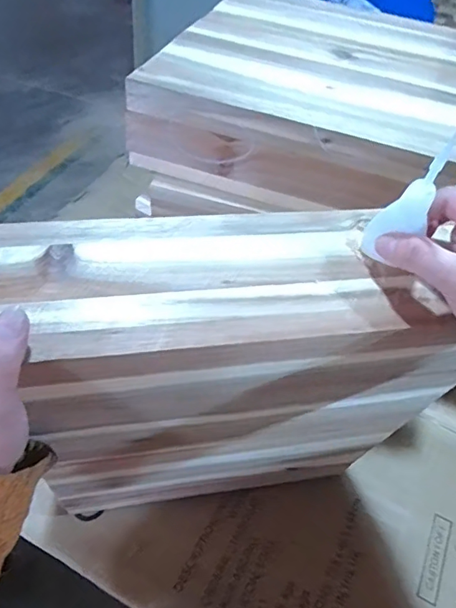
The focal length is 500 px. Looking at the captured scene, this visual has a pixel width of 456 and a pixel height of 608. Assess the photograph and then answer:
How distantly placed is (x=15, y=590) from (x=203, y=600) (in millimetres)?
833

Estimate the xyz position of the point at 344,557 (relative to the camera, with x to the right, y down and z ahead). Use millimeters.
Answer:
(139, 303, 590)

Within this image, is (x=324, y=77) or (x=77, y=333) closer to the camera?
(x=77, y=333)

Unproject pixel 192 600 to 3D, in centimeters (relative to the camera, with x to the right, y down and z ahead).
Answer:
(-3.9, 33.1, 54.5)

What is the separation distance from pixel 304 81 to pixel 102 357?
17.41 inches

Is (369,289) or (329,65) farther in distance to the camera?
(329,65)

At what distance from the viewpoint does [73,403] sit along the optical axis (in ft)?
1.03

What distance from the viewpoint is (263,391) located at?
36.0 cm

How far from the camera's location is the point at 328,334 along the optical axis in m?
0.30

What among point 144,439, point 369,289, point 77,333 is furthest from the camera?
point 144,439

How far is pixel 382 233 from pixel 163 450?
0.26 metres

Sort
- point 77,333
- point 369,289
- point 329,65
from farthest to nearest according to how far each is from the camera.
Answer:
1. point 329,65
2. point 369,289
3. point 77,333

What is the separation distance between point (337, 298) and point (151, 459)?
0.780 ft

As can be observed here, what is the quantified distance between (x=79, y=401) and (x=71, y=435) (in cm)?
5.9

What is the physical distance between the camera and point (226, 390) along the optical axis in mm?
343

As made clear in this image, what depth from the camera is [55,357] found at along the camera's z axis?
264mm

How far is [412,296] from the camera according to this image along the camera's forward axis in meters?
0.33

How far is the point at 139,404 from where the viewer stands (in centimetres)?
33.8

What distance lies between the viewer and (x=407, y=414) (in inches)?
18.96

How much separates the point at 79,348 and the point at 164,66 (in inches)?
15.56

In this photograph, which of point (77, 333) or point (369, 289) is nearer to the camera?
point (77, 333)

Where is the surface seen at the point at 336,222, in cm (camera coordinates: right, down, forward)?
(7.6, -5.7, 35.3)

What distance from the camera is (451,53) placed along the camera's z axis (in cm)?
66.4
